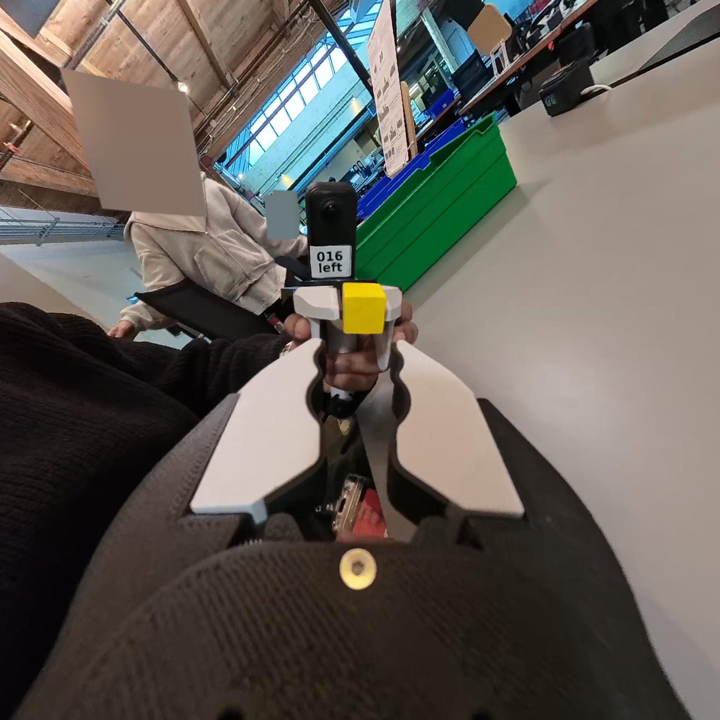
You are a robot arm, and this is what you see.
The depth gap between the small black box at [564, 91] and the farther beige jacket at [203, 257] is 23.8 in.
The depth gap between the spot at [3, 101] and the farther spot at [6, 186] is 23.9 in.
The depth gap between the spot at [525, 142] and the farther spot at [123, 283] is 136.6 in.
The depth gap between the spot at [518, 444] and the farther spot at [3, 315] is 7.5 in.
The real-world distance between the small black box at [564, 91] and the beige jacket at [203, 257] is approximately 43.8 in.
In the real scene, the spot at [518, 444] and the spot at [29, 172] are separated by 201.4 in, point to point.
The real-world distance between the spot at [3, 315] and the spot at [525, 142] is approximately 31.8 in.
